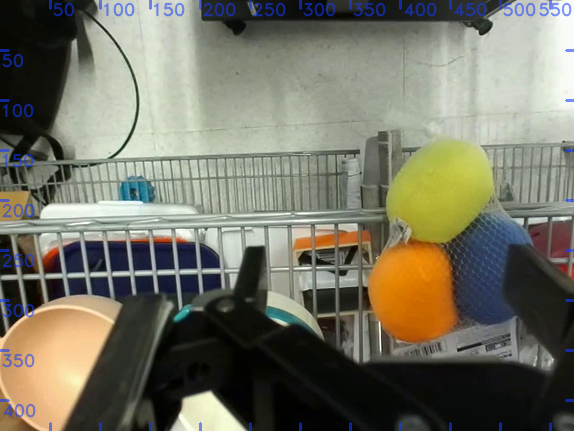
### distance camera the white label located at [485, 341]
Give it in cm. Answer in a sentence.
From the lens, the white label located at [485, 341] is about 35.4 centimetres away.

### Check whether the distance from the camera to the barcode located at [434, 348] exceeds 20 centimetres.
Yes

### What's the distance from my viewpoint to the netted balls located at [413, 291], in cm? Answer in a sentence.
The camera sees the netted balls located at [413, 291] at a depth of 31.9 centimetres.

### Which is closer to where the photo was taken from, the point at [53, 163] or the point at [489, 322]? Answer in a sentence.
The point at [53, 163] and the point at [489, 322] differ in depth, and the closer of them is the point at [489, 322].

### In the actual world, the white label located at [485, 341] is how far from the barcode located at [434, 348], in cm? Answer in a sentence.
The straight-line distance between the white label located at [485, 341] and the barcode located at [434, 348] is 4.2 centimetres.

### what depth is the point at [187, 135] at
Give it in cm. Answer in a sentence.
The estimated depth of the point at [187, 135] from the camera is 107.6 centimetres.

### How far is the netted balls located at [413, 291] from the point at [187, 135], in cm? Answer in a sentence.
Between the netted balls located at [413, 291] and the point at [187, 135], the distance is 86.4 centimetres.

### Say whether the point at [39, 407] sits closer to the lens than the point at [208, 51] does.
Yes

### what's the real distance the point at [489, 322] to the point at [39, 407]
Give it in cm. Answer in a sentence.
The segment joining the point at [489, 322] and the point at [39, 407] has a length of 36.8 centimetres.

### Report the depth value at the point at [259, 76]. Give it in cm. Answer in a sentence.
In this image, the depth of the point at [259, 76] is roughly 103.1 centimetres.

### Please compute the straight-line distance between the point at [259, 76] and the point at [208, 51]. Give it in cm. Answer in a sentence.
Measured point to point, the point at [259, 76] and the point at [208, 51] are 13.1 centimetres apart.

